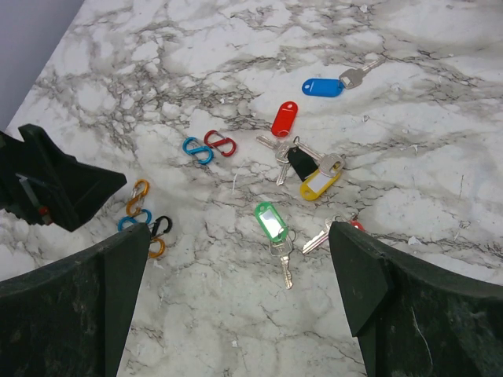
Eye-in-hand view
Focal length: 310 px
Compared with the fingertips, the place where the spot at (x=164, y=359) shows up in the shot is lower.
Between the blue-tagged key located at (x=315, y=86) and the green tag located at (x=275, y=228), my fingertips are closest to the green tag.
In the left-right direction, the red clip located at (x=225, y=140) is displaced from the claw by 0.023 metres to the left.
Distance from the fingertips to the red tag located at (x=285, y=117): 0.236 metres.
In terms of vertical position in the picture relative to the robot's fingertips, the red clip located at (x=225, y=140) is further up.
